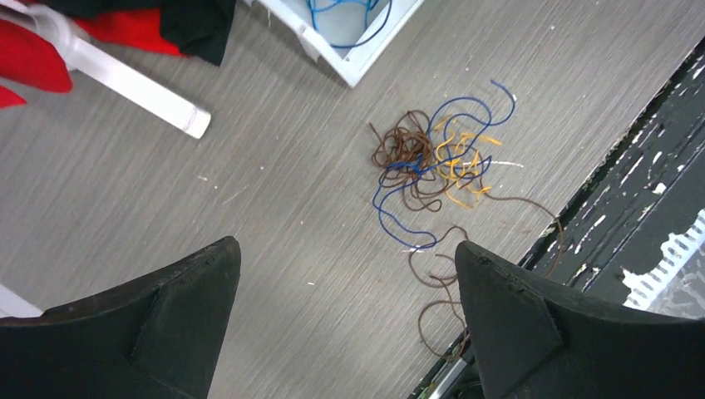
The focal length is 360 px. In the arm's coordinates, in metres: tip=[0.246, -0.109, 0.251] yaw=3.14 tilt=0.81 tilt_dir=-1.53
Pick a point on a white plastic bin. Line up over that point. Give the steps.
White plastic bin: at (341, 21)
Where the gripper would land: (361, 203)
Offset right in the image: about -0.019 m
Offset up in the image: about 0.188 m
Image right, in the arm's axes = (cos(yaw), sin(yaw)) = (cos(3.14), sin(3.14)) = (-1.000, 0.002)
Image up, in the arm's axes = (-sin(yaw), cos(yaw)) = (-0.002, -1.000)
Move = offset right * image right + offset up * image up = -0.019 * (-1.000, 0.002) + 0.188 * (-0.002, -1.000) = (0.019, -0.188) m
Target = tip + move = (0.246, -0.109) + (0.019, -0.188) = (0.265, -0.297) m
Length of the move = sqrt(0.019^2 + (-0.188)^2) = 0.189 m
Lined up already (within 0.02 m)? 0.189 >= 0.02, so no
